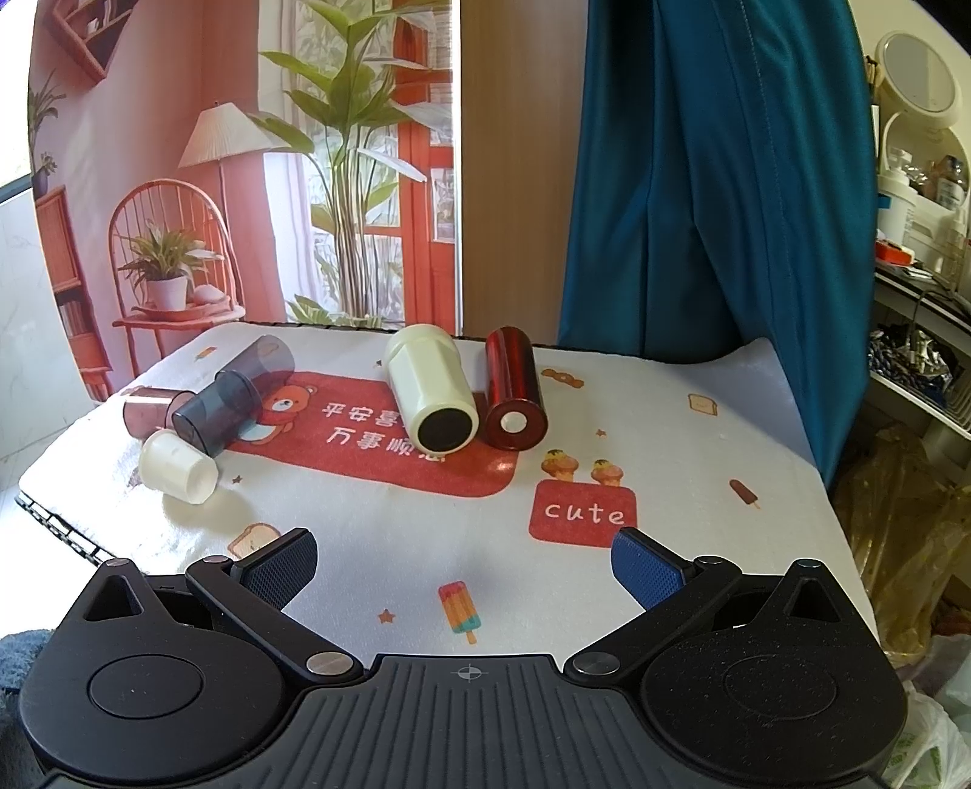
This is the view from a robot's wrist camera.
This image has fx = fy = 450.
### Suppose the image is rotated so its right edge becomes the top edge. Would the red metallic cup @ column 514, row 423 be below or above the small white cup @ column 173, row 467?
above

### If the small white cup @ column 173, row 467 and the red metallic cup @ column 514, row 423 got mixed up and traded places, where would the red metallic cup @ column 514, row 423 sit relative to the small white cup @ column 173, row 467 afterward, right or left?
left

